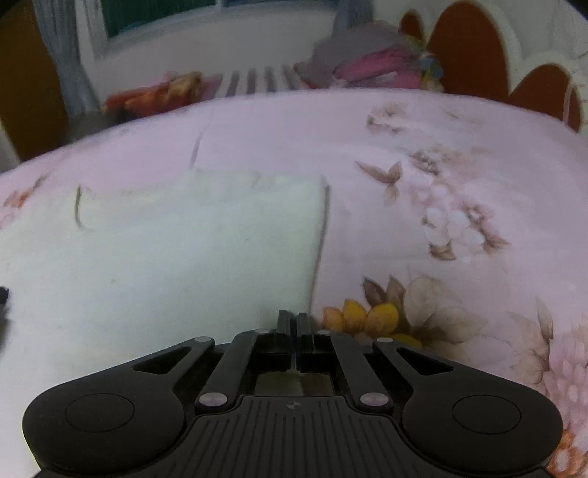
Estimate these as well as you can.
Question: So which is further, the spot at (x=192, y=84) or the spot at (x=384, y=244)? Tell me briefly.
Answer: I'd go with the spot at (x=192, y=84).

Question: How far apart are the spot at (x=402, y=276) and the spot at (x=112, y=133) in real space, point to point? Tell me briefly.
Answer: Looks like 485 millimeters.

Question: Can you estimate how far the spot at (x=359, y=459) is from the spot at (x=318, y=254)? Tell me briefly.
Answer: Around 157 millimeters, point to point.

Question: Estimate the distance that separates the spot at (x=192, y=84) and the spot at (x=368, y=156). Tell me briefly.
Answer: Around 1188 millimeters, point to point.

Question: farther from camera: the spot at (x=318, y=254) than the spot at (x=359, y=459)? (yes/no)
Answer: yes

